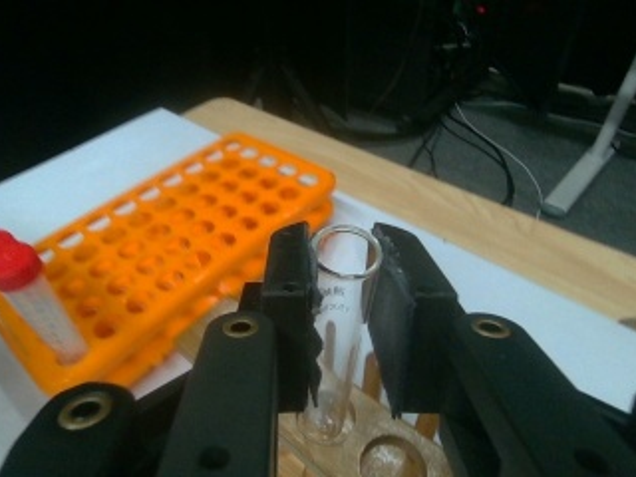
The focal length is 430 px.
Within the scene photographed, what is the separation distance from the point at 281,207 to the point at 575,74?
2.017 m

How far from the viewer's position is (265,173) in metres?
0.350

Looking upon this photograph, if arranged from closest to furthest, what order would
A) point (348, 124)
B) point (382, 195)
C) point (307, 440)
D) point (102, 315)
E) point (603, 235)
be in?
point (307, 440)
point (102, 315)
point (382, 195)
point (603, 235)
point (348, 124)

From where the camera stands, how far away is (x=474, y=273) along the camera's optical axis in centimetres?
32.9

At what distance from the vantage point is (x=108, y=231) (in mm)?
303

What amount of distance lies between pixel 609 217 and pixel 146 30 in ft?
4.679

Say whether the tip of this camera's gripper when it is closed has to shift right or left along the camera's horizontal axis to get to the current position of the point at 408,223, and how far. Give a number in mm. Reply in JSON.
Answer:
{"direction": "right", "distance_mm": 73}

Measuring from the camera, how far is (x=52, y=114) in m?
0.968

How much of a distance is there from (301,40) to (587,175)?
1054 millimetres

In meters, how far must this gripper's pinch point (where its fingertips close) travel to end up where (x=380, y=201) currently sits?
0.320

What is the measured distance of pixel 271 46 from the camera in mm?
1464

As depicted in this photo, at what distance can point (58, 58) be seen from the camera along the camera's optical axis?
94.8cm

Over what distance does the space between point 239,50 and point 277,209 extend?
137.1cm

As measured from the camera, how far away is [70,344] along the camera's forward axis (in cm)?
21.8

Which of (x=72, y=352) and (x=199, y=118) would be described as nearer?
(x=72, y=352)

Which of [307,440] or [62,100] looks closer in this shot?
[307,440]

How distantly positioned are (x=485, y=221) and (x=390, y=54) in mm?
1189

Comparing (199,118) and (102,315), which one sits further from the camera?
(199,118)

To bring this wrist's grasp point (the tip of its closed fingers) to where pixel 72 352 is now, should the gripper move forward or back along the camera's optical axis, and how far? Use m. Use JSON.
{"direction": "forward", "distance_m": 0.108}

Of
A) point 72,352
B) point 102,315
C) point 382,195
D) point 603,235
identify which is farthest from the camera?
point 603,235

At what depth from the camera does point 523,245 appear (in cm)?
37.7

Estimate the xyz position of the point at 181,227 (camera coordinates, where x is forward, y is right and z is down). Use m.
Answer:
(0.303, -0.097, -0.008)

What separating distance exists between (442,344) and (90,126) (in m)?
1.197

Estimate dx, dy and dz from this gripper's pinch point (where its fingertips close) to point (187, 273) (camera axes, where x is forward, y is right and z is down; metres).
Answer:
(0.159, -0.086, 0.016)

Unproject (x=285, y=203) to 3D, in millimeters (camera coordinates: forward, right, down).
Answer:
(320, -25, -26)

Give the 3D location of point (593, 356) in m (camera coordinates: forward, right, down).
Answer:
(0.277, 0.172, 0.074)

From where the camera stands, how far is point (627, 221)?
1.287m
